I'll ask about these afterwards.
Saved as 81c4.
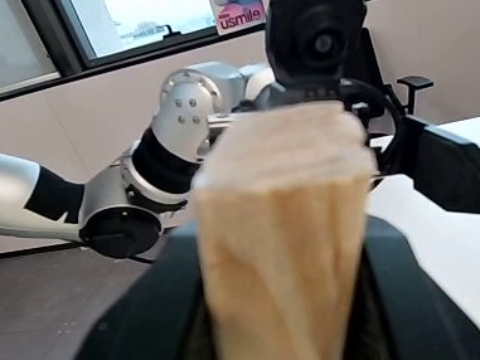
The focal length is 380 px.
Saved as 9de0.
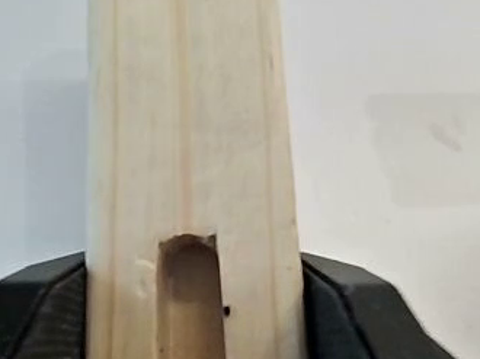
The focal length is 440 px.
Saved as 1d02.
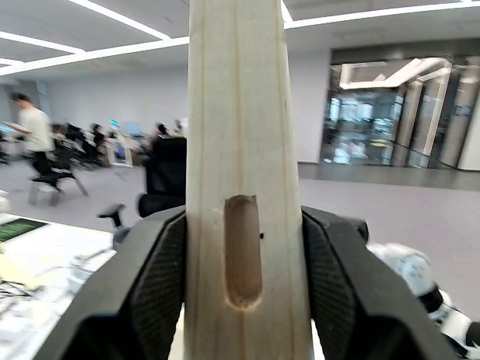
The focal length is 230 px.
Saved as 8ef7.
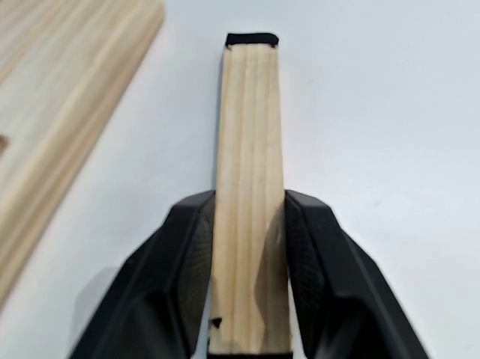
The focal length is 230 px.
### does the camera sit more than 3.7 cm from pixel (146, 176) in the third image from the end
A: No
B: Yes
B: Yes

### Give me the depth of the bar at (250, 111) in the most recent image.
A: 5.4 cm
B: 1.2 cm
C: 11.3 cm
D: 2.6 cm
C: 11.3 cm

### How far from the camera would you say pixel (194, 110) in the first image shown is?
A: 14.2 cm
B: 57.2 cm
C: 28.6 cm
C: 28.6 cm

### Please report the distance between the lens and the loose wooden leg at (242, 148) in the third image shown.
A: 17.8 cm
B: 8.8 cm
B: 8.8 cm

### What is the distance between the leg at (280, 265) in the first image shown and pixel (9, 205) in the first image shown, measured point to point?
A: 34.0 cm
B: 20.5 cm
A: 34.0 cm

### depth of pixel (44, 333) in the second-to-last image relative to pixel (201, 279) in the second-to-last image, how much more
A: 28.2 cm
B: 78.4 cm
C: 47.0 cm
C: 47.0 cm

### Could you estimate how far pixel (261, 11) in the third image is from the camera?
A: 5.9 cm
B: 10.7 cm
B: 10.7 cm

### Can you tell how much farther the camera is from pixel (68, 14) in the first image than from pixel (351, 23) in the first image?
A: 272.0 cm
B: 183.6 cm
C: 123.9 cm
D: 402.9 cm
B: 183.6 cm

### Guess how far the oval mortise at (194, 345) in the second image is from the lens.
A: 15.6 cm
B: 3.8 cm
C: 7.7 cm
C: 7.7 cm

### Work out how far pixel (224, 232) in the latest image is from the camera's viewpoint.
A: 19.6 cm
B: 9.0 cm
B: 9.0 cm

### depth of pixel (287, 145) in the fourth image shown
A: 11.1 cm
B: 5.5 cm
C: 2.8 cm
A: 11.1 cm

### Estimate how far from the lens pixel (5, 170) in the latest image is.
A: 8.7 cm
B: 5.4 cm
A: 8.7 cm

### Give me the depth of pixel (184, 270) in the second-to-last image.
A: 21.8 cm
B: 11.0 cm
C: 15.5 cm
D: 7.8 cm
D: 7.8 cm

